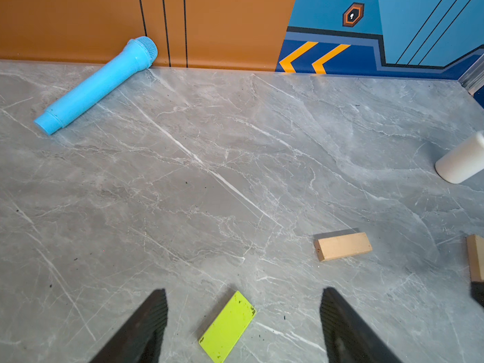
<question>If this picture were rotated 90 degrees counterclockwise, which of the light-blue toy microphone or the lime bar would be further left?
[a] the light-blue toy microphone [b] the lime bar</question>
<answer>a</answer>
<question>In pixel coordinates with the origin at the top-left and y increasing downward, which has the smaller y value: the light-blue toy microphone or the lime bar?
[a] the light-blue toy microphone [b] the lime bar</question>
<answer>a</answer>
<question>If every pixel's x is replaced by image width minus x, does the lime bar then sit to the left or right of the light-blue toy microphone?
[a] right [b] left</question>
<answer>b</answer>
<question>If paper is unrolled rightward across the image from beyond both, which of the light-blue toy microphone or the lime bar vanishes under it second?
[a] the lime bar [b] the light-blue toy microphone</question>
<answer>a</answer>
